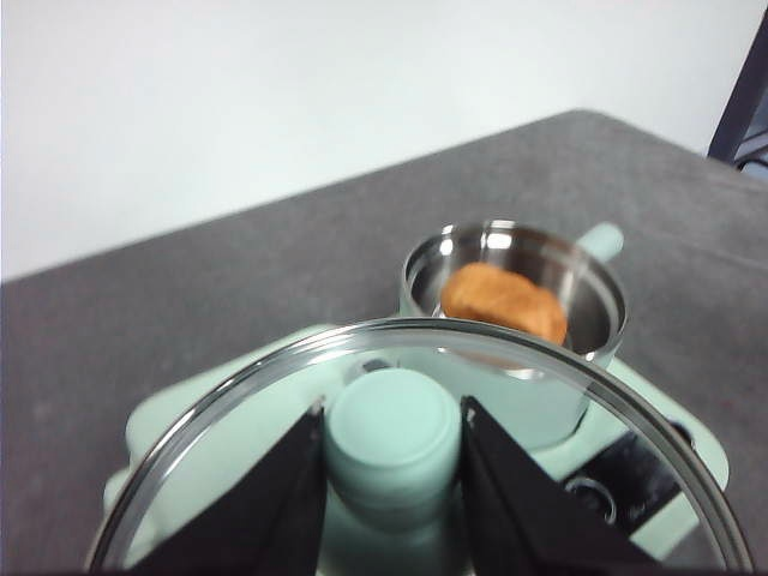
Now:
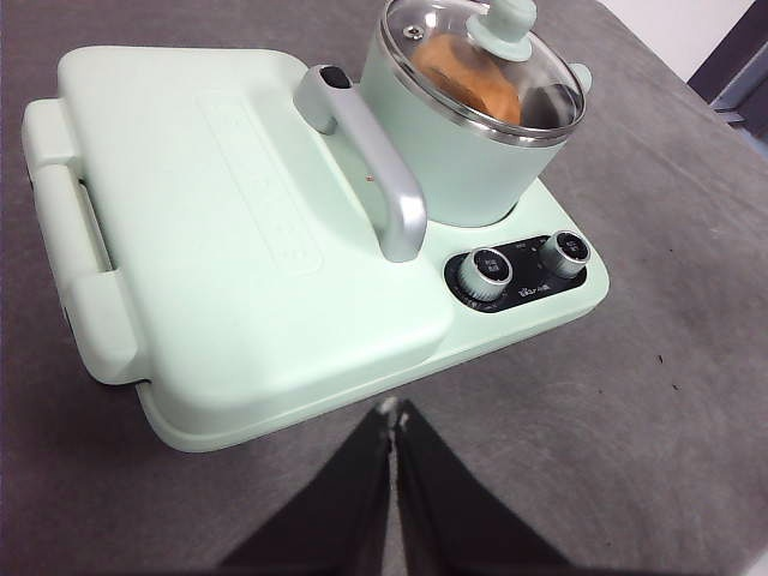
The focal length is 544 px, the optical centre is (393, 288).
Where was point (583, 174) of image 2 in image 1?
[648, 307]
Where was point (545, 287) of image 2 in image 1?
[654, 498]
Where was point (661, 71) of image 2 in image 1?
[686, 159]
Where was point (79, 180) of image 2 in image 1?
hidden
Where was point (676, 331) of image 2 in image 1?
out of view
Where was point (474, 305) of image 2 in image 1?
hidden
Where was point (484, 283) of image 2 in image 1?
hidden
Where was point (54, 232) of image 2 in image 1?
out of view
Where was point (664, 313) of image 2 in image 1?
out of view
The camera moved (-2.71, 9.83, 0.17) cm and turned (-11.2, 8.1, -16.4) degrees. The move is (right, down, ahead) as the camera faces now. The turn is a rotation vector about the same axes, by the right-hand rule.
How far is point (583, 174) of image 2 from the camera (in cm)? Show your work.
Match in image 1: (648, 307)
Lens distortion: small
Corrected for the turn = (648, 307) rotated by (11.2, -8.1, 16.4) degrees = (560, 260)
Shift in y = 260 - 174 = 86 px
Pixels from centre = 260 - 288 = -28 px
Depth = (focal length * move down - pixels from centre * move ahead) / shift = (544 * 9.83 - (-28) * 0.17) / 86 = (5347.52 - (-4.76)) / 86 = 5352.28 / 86 = 62.2 cm
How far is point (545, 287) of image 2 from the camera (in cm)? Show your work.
Match in image 1: (654, 498)
Lens distortion: small
Corrected for the turn = (654, 498) rotated by (11.2, -8.1, 16.4) degrees = (506, 424)
Shift in y = 424 - 287 = 137 px
Pixels from centre = 424 - 288 = 136 px
Depth = (focal length * move down - pixels from centre * move ahead) / shift = (544 * 9.83 - 136 * 0.17) / 137 = (5347.52 - 23.12) / 137 = 5324.4 / 137 = 38.9 cm
